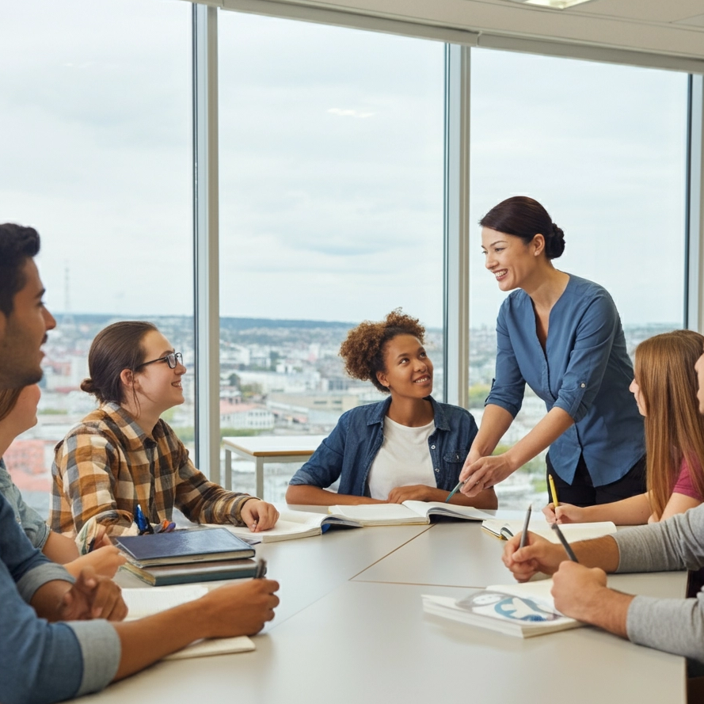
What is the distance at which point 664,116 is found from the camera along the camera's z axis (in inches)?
217

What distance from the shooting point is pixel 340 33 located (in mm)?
4670

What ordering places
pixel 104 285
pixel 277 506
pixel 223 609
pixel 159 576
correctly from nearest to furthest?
pixel 223 609 < pixel 159 576 < pixel 277 506 < pixel 104 285

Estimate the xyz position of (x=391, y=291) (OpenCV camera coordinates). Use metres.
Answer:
(0.21, -0.32, 4.89)

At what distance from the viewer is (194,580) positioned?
1.89 metres

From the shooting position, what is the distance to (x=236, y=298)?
4488mm

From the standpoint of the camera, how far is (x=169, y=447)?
2678mm

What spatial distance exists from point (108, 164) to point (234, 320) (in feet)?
3.04

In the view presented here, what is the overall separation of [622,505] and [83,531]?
1.44 meters

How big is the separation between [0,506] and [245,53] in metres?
3.29

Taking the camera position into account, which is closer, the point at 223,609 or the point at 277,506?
the point at 223,609

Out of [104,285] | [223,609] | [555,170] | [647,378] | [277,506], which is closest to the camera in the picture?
[223,609]

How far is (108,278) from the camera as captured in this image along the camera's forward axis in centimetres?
415

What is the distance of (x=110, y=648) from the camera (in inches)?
50.4

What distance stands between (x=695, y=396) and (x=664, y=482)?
0.23 meters

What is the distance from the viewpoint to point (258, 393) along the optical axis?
4.58 meters

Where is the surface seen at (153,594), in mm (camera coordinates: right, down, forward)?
(-372, 453, 1714)

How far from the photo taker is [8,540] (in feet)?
5.42

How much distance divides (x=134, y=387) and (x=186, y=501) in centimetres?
37

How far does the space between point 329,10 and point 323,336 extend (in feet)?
5.22

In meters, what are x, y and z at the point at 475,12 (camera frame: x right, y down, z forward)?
(0.59, -1.63, 4.40)

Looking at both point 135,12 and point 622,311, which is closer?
point 135,12

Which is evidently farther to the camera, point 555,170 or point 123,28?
point 555,170
